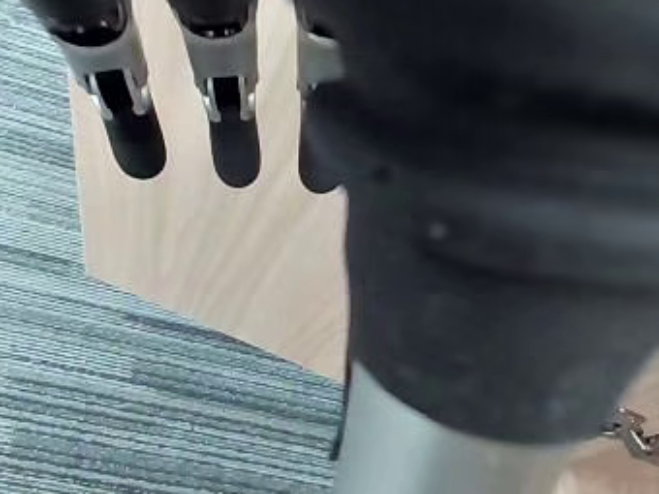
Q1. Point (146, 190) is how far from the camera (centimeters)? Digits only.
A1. 35.0

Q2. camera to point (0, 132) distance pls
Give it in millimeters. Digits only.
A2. 578

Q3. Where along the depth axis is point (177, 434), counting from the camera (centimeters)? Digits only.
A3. 48.2

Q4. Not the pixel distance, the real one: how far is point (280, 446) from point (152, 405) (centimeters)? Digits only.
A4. 11.7

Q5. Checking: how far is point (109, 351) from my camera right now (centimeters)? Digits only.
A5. 49.9

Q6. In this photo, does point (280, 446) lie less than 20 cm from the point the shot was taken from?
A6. No.

